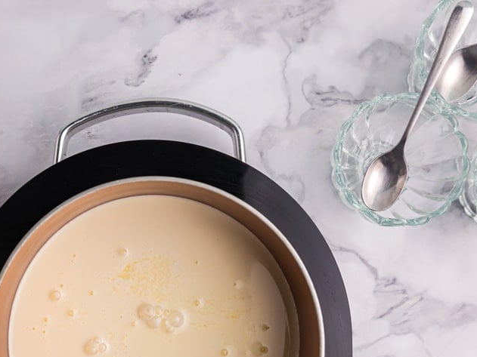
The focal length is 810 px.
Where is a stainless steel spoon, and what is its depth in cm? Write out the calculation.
Location: (392, 160)
Endpoints: (372, 209), (466, 3)
Span in pixels = sqrt((466 - 372)**2 + (209 - 3)**2) = 226 px
True span ~ 13.8 cm
Distance from the camera = focal length * true span / span in pixels = 810 * 13.8 / 226 = 49.5 cm
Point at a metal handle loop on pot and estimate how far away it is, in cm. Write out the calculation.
Location: (156, 107)
Endpoints: (61, 130), (235, 121)
Span in pixels = sqrt((235 - 61)**2 + (130 - 121)**2) = 174 px
True span ~ 10.7 cm
Distance from the camera = focal length * true span / span in pixels = 810 * 10.7 / 174 = 49.8 cm
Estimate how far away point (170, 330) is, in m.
0.475
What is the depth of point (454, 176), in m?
0.524
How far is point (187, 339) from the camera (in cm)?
47.5
